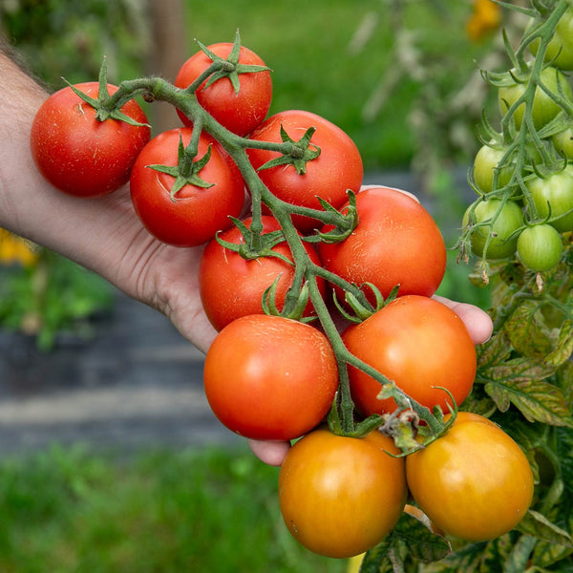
(1) At what distance from the camera does the cluster of tomatoes seen at (276,261) appear? Report lengths in inches.
Solution: 19.9
(2) I'd like to know the distance between the ripe red tomato seen at (270,377) and the green stem cluster seen at (287,230). Report lengths in inches.
Solution: 2.9
(3) Please estimate how far the green unripe tomato seen at (496,229) lies from the tomato calyx seen at (105,101). Report lengths in inches.
Solution: 7.5
(4) Q: distance between the cluster of tomatoes seen at (276,261) and the red tomato seen at (412,354)? Report lengths in inches.
Solution: 3.2
